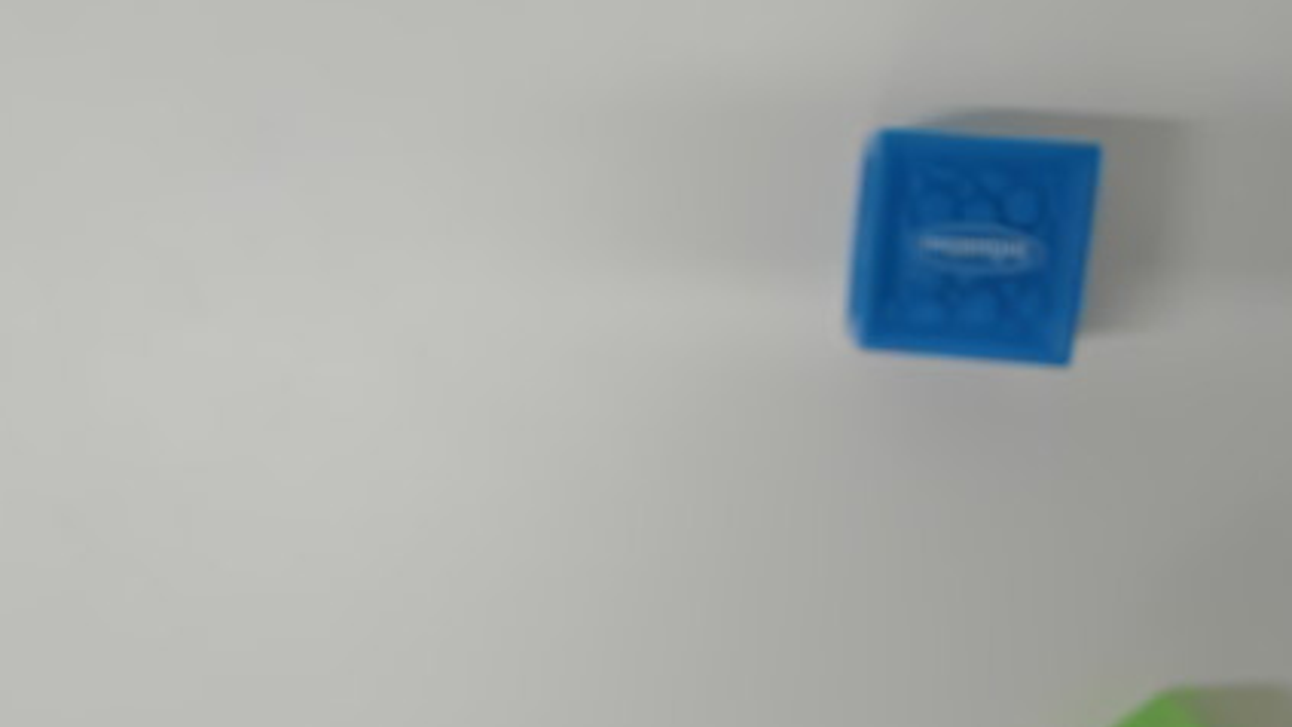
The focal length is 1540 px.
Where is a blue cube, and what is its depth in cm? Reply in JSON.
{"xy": [972, 255], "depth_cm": 38.2}
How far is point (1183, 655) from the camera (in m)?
0.45
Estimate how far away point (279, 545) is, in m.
0.46
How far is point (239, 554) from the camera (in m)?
0.46
